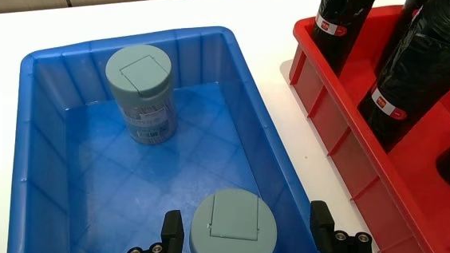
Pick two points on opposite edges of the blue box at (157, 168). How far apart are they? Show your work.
Real size ~ 17.4 cm
Endpoints: (12, 185), (286, 153)
Size in the image = sqrt((286 - 12)**2 + (185 - 153)**2) = 276 px
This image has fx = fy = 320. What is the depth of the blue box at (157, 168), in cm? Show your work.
Depth = focal length * real size / size in the image = 320 * 17.4 / 276 = 20.2 cm
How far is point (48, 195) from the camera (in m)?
0.217
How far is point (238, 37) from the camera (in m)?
0.393
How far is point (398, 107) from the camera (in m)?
0.217
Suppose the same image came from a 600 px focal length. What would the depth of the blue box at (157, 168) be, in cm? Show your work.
Depth = focal length * real size / size in the image = 600 * 17.4 / 276 = 37.8 cm
